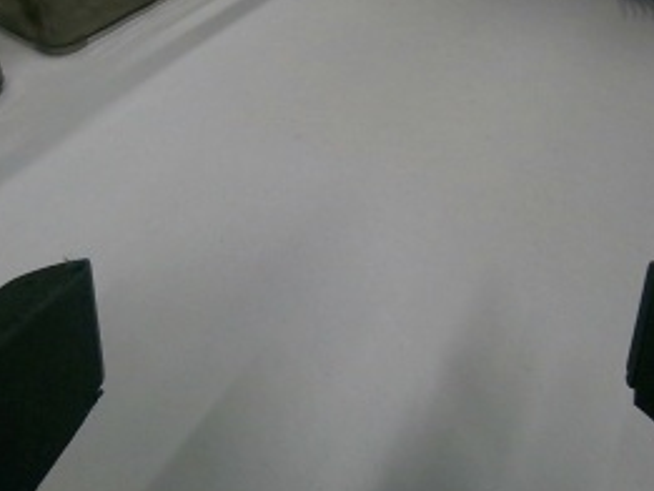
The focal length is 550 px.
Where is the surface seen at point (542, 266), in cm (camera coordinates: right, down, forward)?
(6.5, 0.6, 16.5)

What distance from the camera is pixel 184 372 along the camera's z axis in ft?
0.425

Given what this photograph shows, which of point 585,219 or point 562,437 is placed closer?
point 562,437

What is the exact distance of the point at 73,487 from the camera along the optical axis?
111 mm

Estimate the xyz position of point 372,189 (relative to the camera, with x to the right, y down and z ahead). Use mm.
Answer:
(14, -18, 175)

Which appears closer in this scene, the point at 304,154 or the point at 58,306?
the point at 58,306

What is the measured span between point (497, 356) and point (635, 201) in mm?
88

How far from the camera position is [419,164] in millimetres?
185

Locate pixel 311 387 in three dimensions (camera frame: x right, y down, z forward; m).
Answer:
(-0.004, 0.034, 0.132)

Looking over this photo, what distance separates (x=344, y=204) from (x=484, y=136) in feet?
0.216

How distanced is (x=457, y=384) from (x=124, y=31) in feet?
0.581

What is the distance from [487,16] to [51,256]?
0.215 meters

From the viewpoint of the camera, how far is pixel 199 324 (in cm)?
13.8

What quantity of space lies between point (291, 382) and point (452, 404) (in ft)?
0.130

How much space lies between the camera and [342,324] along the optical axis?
14.3 centimetres

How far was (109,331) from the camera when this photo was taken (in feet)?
0.436

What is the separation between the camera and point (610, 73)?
237 millimetres

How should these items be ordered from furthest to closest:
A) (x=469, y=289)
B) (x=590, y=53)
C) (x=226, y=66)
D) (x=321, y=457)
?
1. (x=590, y=53)
2. (x=226, y=66)
3. (x=469, y=289)
4. (x=321, y=457)

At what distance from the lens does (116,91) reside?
0.187m

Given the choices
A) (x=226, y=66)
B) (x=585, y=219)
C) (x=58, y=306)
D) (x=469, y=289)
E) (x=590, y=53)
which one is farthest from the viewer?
(x=590, y=53)

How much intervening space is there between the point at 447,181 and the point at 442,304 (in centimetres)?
4.9

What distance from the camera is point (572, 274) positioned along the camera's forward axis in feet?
0.540

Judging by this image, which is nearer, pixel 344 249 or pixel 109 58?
pixel 344 249
